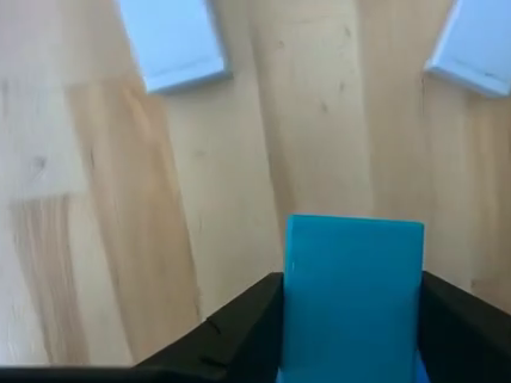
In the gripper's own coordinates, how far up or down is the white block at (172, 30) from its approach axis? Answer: up 7.4 cm
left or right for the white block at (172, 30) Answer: left
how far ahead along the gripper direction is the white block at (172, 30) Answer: 7.3 cm
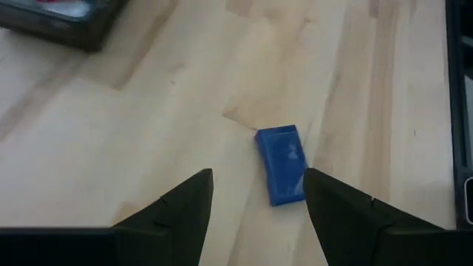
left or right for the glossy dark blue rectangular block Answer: right
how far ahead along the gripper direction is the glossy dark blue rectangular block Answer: 8.6 cm
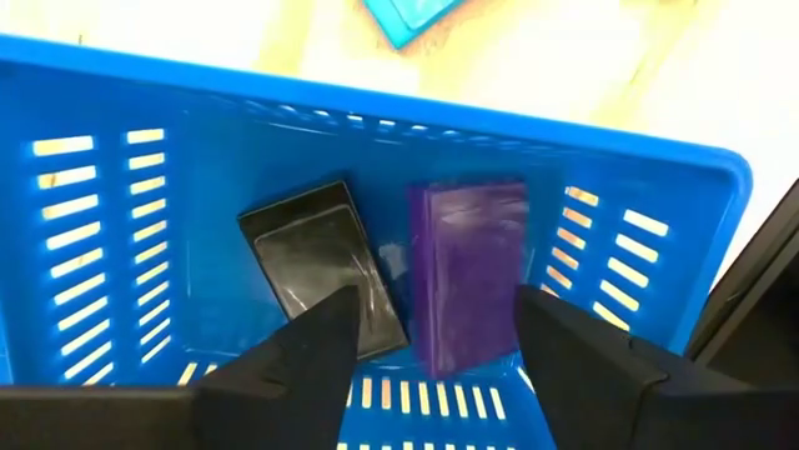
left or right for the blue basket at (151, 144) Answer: left
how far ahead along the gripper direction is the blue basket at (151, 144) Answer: 1.6 cm
